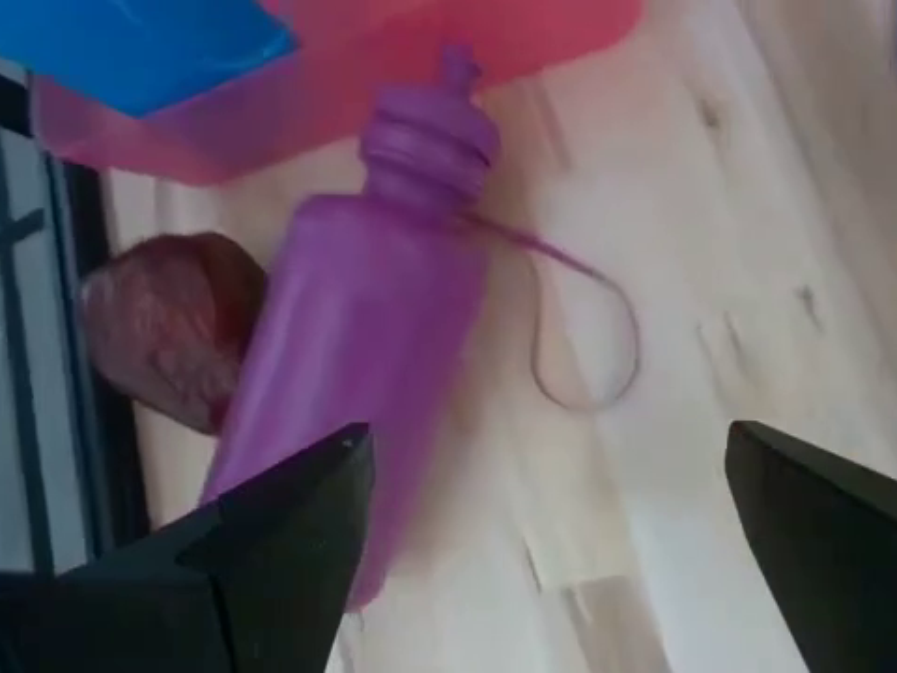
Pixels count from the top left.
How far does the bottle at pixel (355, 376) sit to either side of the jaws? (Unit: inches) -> Left by 2.3 inches
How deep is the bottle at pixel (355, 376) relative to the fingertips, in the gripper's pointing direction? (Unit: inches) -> Around 3.1 inches
